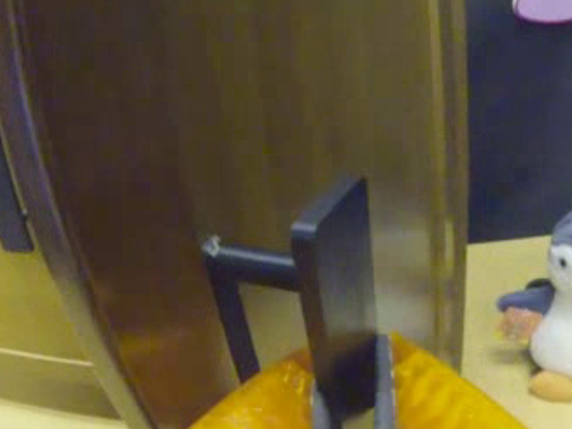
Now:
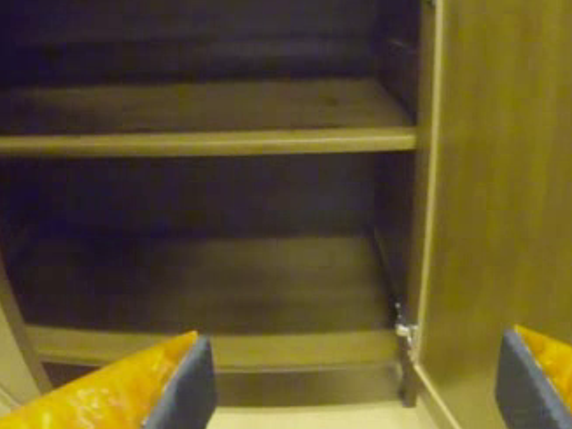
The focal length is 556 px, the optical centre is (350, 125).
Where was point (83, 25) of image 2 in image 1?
out of view
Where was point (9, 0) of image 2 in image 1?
out of view
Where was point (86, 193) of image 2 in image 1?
hidden
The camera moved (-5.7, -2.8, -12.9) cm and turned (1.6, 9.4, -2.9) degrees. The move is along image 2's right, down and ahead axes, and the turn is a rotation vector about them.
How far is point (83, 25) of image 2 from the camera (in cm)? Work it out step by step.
Match in image 1: out of view, so can't triangulate
Depth by eye ≈ 73.1 cm
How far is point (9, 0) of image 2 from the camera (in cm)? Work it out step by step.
Match in image 1: out of view, so can't triangulate
Depth by eye ≈ 69.2 cm
